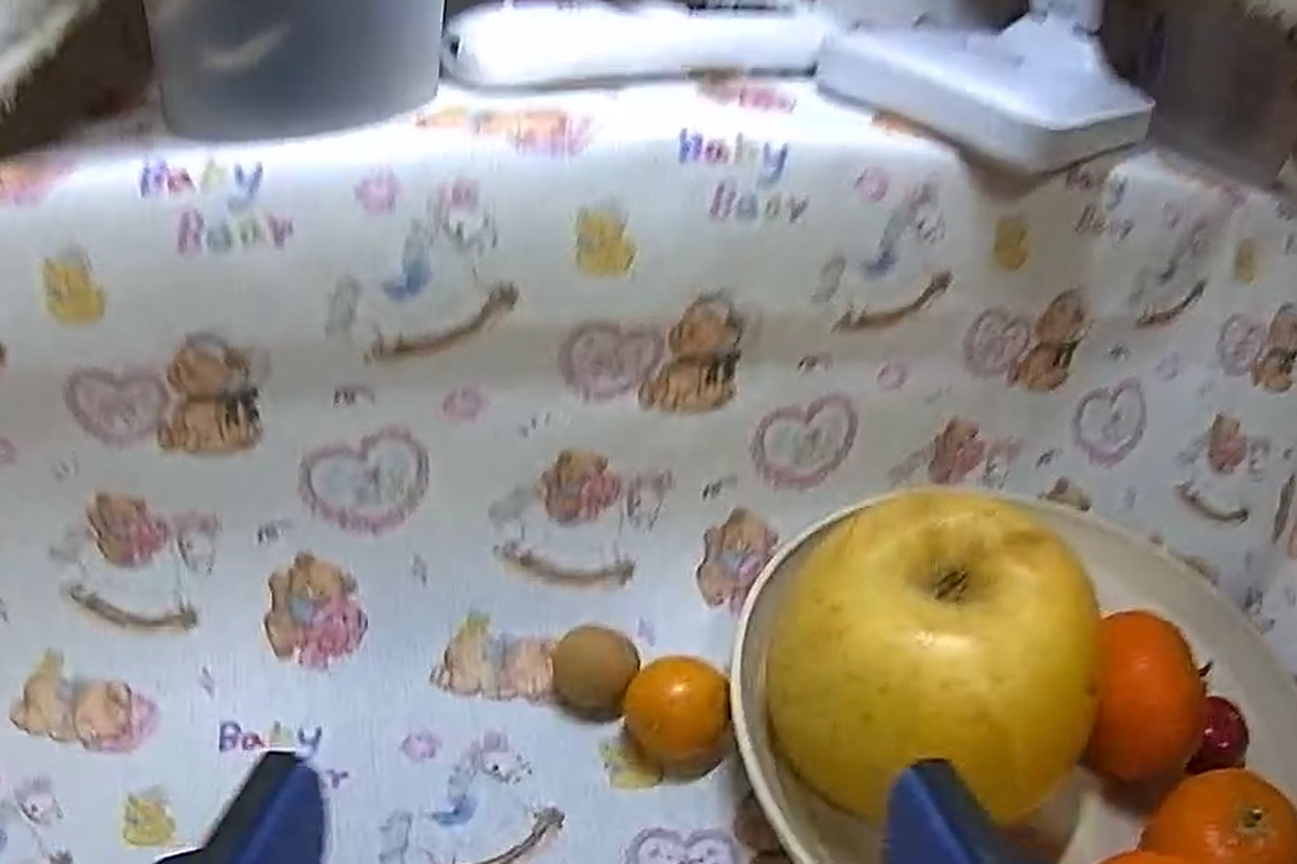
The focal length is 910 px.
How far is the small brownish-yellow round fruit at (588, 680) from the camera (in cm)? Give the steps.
True span ≈ 2.5 cm
Endpoints: (577, 714), (606, 627)
Span in the image = √((606 − 577)² + (714 − 627)²) = 92 px
Distance from the camera = focal length × true span ÷ span in the image = 910 × 2.5 ÷ 92 = 24.7 cm
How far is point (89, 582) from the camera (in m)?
0.236
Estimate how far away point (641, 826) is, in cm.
22.4
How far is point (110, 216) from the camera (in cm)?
18.1
